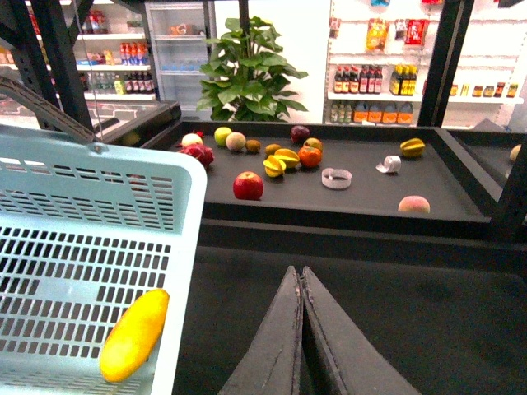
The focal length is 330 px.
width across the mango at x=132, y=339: 5.5 centimeters
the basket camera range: 49.4 centimeters
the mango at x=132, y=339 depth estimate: 39.2 centimeters
